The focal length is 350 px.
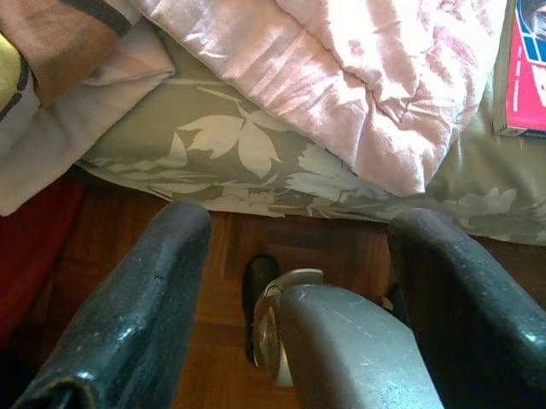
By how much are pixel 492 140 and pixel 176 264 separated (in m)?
0.257

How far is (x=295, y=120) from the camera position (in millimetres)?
223

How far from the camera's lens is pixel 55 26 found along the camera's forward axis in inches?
6.20

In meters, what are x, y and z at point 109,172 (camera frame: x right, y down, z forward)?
(-0.147, -0.030, 0.301)

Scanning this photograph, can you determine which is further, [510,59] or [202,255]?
[510,59]

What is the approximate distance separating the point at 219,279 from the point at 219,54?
0.509 metres

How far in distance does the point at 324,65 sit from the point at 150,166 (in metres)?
0.158

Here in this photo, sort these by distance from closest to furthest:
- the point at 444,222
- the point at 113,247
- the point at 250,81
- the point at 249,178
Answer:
the point at 444,222 < the point at 250,81 < the point at 249,178 < the point at 113,247

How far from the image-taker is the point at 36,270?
0.556 metres

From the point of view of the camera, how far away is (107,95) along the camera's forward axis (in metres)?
0.205

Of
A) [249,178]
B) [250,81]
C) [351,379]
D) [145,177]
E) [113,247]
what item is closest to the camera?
[351,379]

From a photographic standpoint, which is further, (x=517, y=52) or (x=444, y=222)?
(x=517, y=52)

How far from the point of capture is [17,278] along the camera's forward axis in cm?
51.9

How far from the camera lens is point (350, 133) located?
0.225 metres

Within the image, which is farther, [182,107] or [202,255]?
[182,107]

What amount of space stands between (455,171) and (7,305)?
2.074 feet

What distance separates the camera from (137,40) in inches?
7.45

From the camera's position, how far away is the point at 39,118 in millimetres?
196

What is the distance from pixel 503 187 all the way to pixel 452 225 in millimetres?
237

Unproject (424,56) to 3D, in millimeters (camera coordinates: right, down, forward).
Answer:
(94, -96, 218)

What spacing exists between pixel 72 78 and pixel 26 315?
23.57 inches

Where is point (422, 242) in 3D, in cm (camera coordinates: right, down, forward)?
(3.5, 0.9, 8.2)

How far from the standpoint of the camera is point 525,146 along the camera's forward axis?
0.250 m
